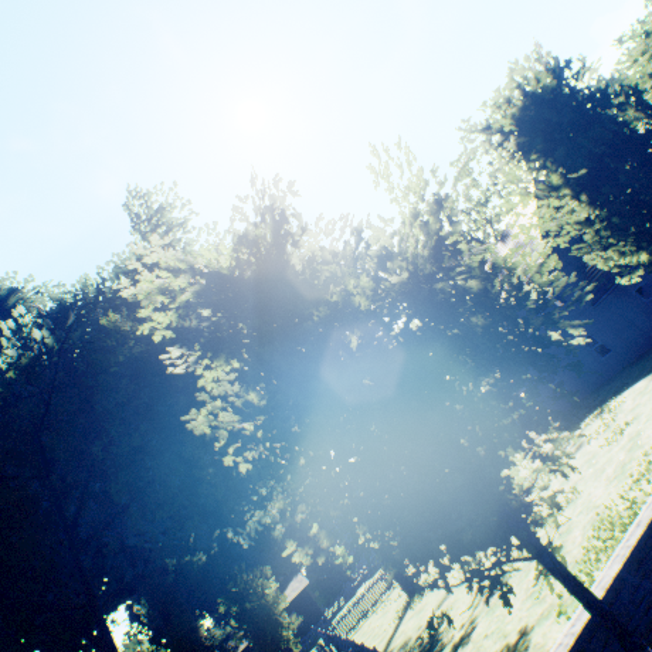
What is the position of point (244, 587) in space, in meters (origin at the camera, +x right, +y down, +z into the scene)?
(-5.67, 18.28, 32.73)

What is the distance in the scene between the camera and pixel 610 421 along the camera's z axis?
17.7 m

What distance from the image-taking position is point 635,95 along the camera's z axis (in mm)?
8744

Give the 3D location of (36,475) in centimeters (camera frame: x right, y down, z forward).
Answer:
(-1081, 555, 1747)

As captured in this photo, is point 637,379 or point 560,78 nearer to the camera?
point 560,78

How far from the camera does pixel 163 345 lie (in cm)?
2146

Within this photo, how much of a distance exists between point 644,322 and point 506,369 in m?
23.2

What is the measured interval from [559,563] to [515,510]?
83 centimetres

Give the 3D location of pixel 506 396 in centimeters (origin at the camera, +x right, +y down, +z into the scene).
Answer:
(187, 72, 466)

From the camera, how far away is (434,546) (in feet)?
12.8

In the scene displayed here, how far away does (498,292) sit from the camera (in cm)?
532

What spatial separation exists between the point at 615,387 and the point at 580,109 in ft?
59.4

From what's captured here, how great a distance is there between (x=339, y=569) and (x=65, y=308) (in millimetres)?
45559

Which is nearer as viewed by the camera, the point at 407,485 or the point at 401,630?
the point at 407,485

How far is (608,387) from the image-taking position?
24.1 m

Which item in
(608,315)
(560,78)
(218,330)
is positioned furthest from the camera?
(608,315)

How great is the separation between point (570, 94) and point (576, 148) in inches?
41.7

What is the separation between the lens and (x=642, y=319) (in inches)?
895

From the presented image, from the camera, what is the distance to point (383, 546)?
15.1 ft

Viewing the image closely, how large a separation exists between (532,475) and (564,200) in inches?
218

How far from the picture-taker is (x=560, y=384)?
423 cm

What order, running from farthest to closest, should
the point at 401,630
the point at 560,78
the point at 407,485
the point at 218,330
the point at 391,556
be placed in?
the point at 401,630 → the point at 560,78 → the point at 218,330 → the point at 407,485 → the point at 391,556

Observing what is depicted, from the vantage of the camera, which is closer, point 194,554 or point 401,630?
point 401,630
